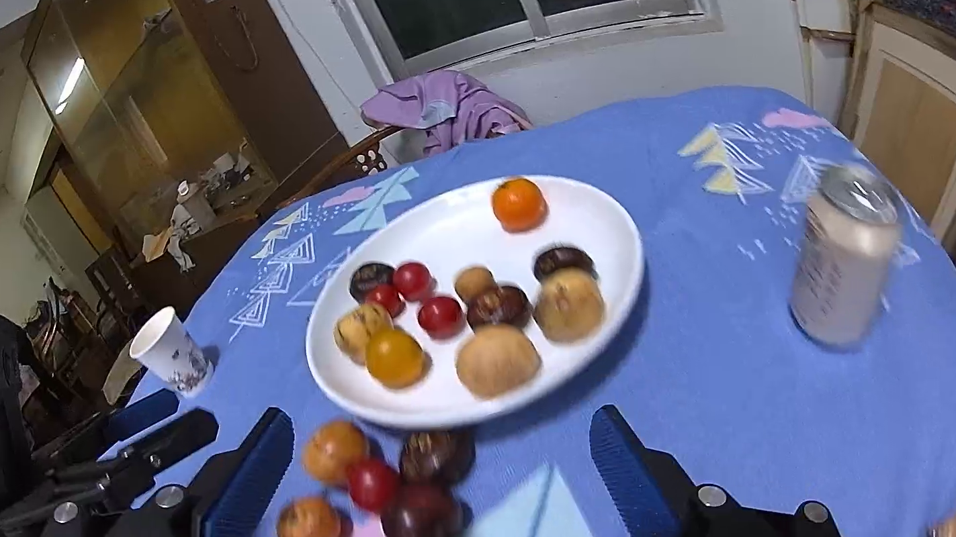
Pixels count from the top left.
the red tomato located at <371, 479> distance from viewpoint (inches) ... 8.1
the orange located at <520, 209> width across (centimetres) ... 4.4
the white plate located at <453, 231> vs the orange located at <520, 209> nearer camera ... orange
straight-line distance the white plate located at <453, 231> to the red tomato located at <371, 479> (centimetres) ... 24.8
